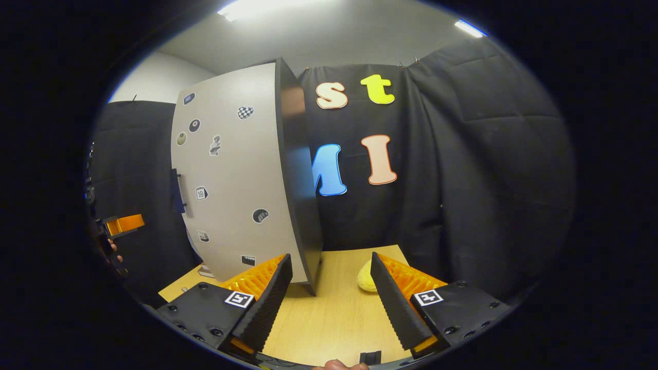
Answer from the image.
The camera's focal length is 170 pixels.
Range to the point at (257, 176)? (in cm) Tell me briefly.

Measured from the camera, the point at (257, 176) is 38.3 centimeters away.

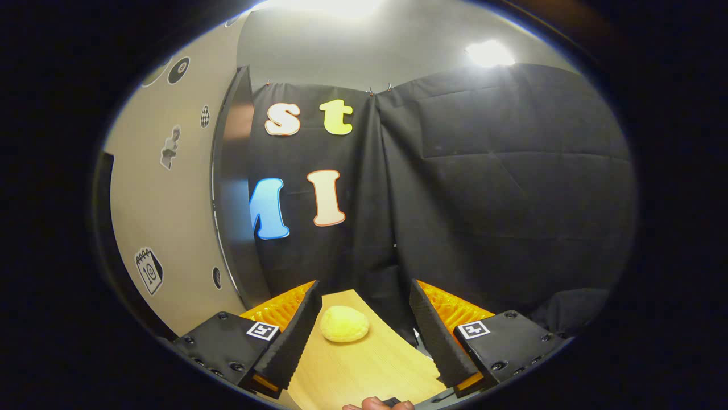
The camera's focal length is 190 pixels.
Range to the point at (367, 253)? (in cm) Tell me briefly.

Measured from the camera, the point at (367, 253) is 94.6 centimeters away.

